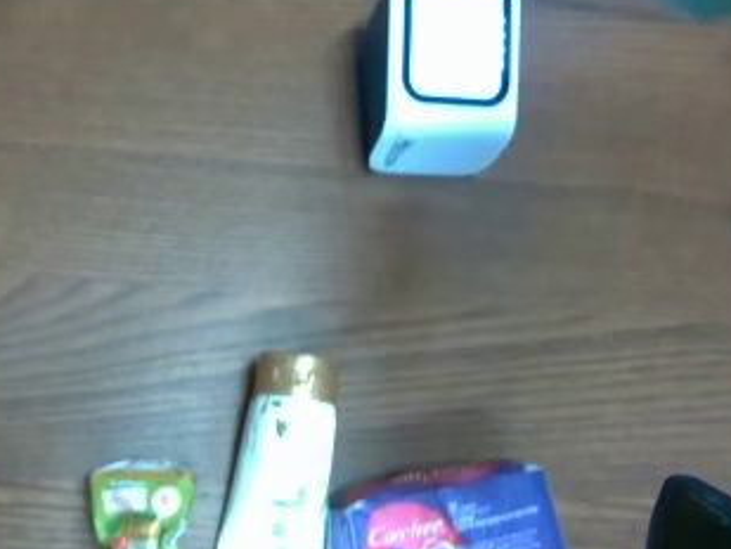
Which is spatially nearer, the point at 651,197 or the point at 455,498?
the point at 455,498

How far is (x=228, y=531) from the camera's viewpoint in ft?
1.385

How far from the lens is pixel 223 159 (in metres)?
0.508

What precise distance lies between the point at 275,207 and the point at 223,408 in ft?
0.451

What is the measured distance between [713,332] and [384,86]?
0.297 m

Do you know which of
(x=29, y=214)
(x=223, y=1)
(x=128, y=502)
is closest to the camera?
(x=128, y=502)

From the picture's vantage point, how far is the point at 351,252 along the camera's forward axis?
51.9 cm

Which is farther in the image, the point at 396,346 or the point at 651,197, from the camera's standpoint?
the point at 651,197

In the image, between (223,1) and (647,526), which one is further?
(223,1)

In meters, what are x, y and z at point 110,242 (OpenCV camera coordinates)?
(-0.162, -0.020, 0.467)

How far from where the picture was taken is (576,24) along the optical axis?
63.7cm

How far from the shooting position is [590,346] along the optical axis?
21.89 inches

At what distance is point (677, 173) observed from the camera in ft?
2.046

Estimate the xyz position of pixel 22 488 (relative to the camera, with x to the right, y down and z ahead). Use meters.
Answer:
(-0.193, 0.122, 0.412)

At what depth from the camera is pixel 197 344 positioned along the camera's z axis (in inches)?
18.42

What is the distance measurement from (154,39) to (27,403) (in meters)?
0.263

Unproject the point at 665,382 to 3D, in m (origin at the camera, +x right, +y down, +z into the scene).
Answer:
(0.201, 0.073, 0.567)

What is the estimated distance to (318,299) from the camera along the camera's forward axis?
1.646 ft

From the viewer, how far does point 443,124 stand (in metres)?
0.498

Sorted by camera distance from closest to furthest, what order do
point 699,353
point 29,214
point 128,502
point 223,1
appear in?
point 128,502
point 29,214
point 223,1
point 699,353

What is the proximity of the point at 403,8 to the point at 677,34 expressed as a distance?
291 mm

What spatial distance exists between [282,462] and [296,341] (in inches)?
3.51
